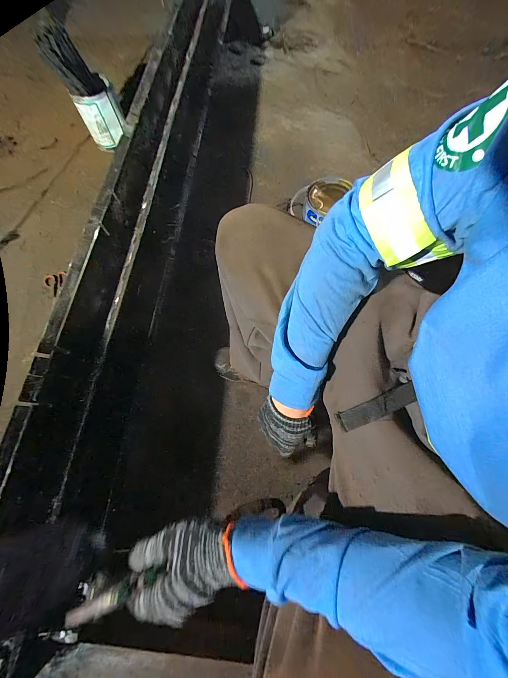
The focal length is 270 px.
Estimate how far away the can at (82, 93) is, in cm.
99.9
